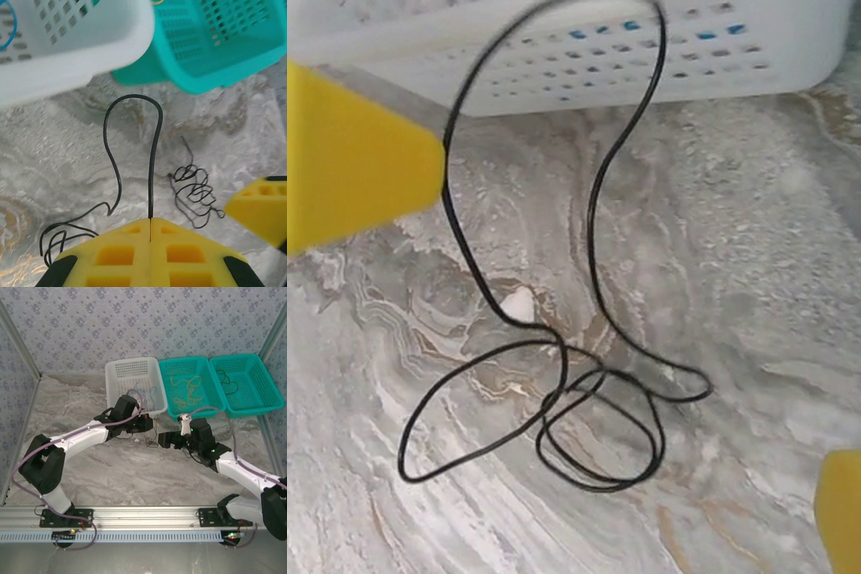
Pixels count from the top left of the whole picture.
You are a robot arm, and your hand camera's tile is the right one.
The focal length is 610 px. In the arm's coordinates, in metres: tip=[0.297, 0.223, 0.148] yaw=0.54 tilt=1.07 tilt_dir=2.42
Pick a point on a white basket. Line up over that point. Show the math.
White basket: at (707, 27)
Spot straight below the gripper: (751, 552)
Gap right in the image ≈ 0.033 m (as if seen from straight overhead; perspective puts the point's pixel left of the landing spot)
Gap up in the image ≈ 0.143 m
Image right, in the arm's axes = (cos(yaw), sin(yaw)) = (cos(0.54), sin(0.54)) = (0.858, 0.514)
Image up, in the arm's axes = (-sin(yaw), cos(yaw)) = (-0.514, 0.858)
Move = gap right × image right + gap up × image up = 0.033 × (0.858, 0.514) + 0.143 × (-0.514, 0.858) = (-0.045, 0.140) m
Target = tip + move = (0.297, 0.223) + (-0.045, 0.140) = (0.252, 0.363) m
Length of the move = √((-0.045)² + 0.140²) = 0.147 m
Lined up to begin with (within 0.02 m)? 0.147 ≥ 0.02, so no
